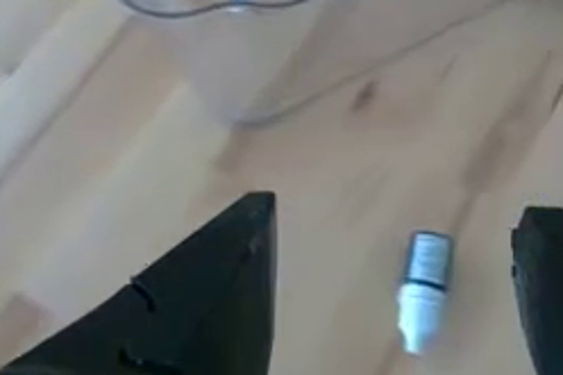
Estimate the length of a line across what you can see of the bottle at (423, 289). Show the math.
Real size ≈ 4.9 cm
Opposite edges: (410, 353), (435, 233)
Apparent size = √((435 - 410)² + (353 - 233)²) = 123 px
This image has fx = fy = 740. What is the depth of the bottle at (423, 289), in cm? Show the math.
Distance from the camera = focal length · real size / apparent size = 740 · 4.9 / 123 = 29.5 cm
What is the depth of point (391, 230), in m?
0.330
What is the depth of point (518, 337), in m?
0.300
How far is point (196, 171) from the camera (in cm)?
35.7
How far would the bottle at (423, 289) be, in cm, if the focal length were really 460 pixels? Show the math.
Distance from the camera = focal length · real size / apparent size = 460 · 4.9 / 123 = 18.3 cm
